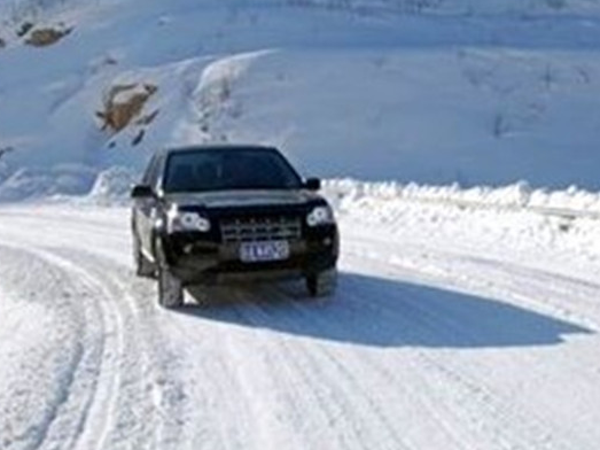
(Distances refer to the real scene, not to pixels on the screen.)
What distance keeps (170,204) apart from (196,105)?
79.9ft

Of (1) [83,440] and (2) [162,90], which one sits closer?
(1) [83,440]

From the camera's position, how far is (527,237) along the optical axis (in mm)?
15495

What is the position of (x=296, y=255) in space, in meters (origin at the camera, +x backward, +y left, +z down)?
(-10.38, 0.03, 0.29)

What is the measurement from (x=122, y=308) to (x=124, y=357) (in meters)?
2.41

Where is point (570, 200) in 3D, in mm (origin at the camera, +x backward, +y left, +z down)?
(-16111, -4013, -366)

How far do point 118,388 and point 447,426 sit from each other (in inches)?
91.3

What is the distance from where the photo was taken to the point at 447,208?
18.4m

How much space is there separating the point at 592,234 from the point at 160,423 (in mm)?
9323

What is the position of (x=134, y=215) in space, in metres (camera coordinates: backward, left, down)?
(-13.00, 1.98, -0.12)

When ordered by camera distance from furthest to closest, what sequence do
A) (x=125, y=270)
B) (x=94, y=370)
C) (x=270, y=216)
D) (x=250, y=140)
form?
1. (x=250, y=140)
2. (x=125, y=270)
3. (x=270, y=216)
4. (x=94, y=370)

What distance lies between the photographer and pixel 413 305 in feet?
34.2

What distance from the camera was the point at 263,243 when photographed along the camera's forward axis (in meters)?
10.3

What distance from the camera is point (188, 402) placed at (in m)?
7.01

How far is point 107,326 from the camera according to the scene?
975 cm

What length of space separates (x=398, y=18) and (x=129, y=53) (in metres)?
10.5

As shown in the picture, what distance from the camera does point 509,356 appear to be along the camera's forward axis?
819cm

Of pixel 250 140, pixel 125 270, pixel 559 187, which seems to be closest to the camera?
pixel 125 270

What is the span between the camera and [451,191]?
1955cm

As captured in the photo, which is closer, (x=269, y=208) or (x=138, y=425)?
(x=138, y=425)

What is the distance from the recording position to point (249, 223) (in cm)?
1029

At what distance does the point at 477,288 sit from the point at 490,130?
795 inches

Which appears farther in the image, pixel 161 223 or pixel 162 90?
pixel 162 90
